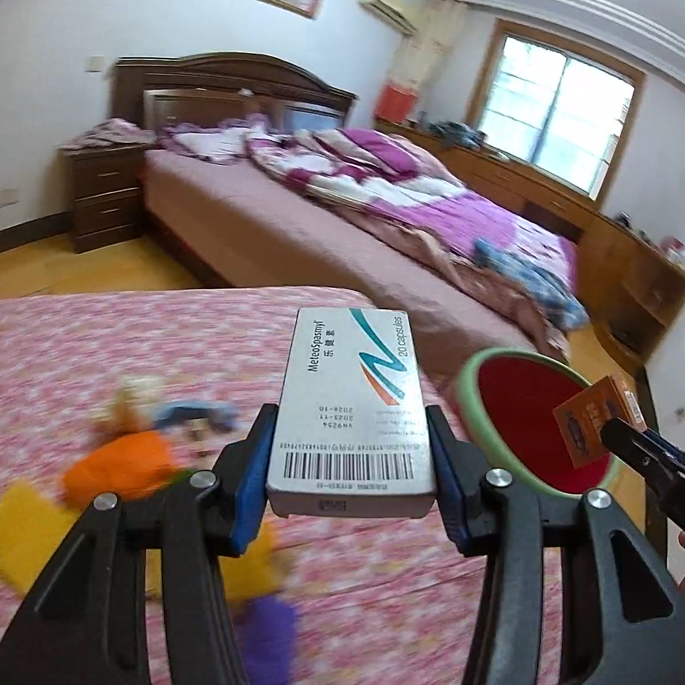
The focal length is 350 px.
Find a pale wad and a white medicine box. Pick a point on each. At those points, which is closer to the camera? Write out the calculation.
Pale wad: at (138, 397), depth: about 20.6 cm
White medicine box: at (354, 403), depth: about 10.5 cm
Compare the depths: 10.5 < 20.6
Closer: white medicine box
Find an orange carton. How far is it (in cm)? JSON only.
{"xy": [595, 418], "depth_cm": 17.8}
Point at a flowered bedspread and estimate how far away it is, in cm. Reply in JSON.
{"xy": [77, 345], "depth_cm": 27.7}
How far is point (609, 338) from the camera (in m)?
2.008
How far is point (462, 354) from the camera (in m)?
0.763
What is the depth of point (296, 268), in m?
0.962
